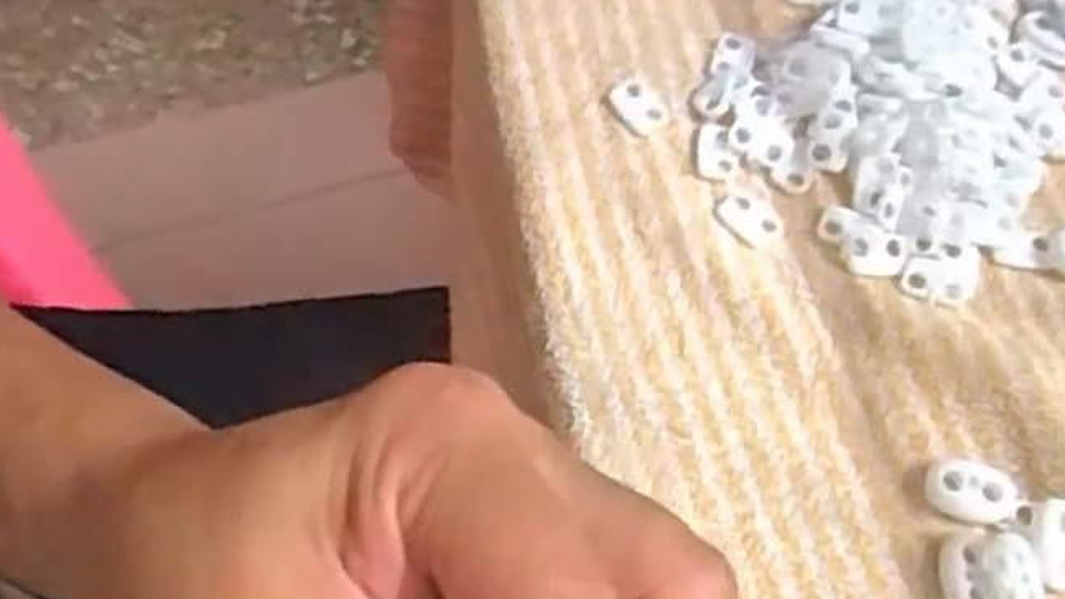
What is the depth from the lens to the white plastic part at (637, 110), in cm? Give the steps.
Edge pixels: (618, 81), (658, 132)
Physical size parallel to the image plane ~ 1.9 cm
Size in the image = sqrt((658 - 618)**2 + (132 - 81)**2) = 65 px
Focal length ~ 1170 px
Distance from the camera = focal length * physical size / size in the image = 1170 * 1.9 / 65 = 34.2 cm
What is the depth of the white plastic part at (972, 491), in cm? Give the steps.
Edge pixels: (923, 477), (1020, 507)
Physical size parallel to the image plane ~ 2.6 cm
Size in the image = sqrt((1020 - 923)**2 + (507 - 477)**2) = 102 px
Distance from the camera = focal length * physical size / size in the image = 1170 * 2.6 / 102 = 29.8 cm
